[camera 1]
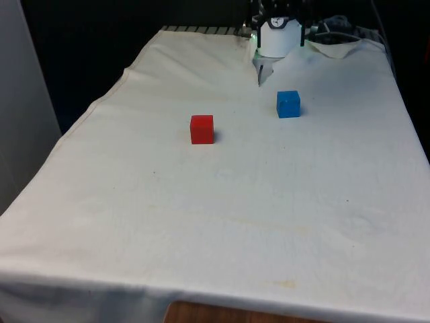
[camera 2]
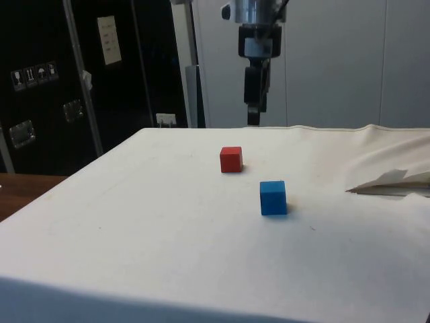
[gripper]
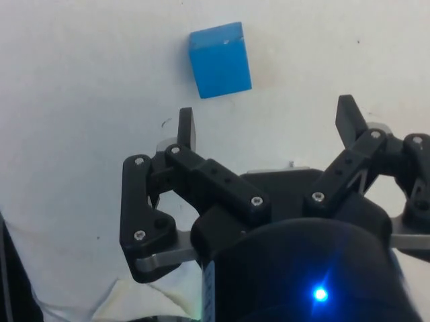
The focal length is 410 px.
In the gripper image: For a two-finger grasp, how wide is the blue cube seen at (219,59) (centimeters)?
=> 4.9 cm
